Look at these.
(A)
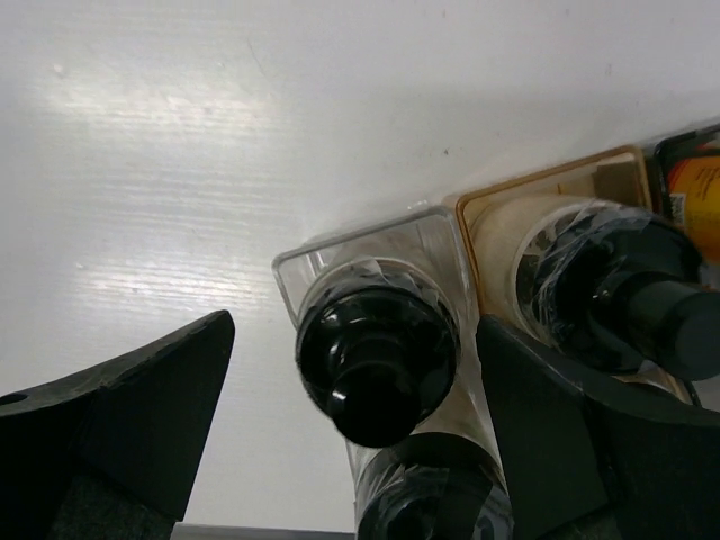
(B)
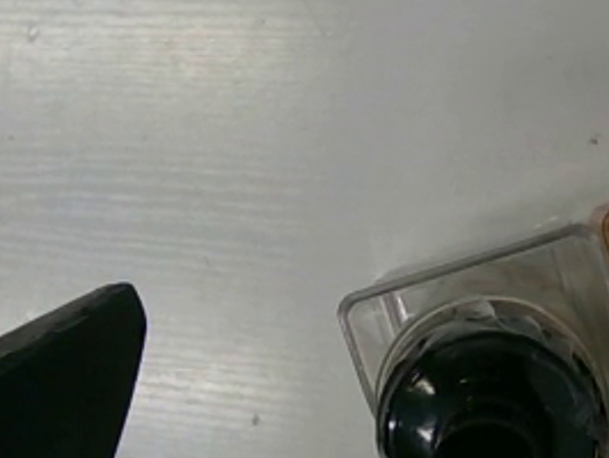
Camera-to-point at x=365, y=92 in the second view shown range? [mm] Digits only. 325
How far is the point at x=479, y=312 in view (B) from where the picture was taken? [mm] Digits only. 229
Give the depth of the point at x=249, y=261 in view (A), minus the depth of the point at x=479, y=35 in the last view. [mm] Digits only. -62
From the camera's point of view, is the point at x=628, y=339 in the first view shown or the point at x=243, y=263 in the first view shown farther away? point at x=243, y=263 in the first view shown
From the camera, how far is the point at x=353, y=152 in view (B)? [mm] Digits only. 328
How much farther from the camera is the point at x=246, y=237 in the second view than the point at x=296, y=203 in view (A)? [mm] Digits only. 91
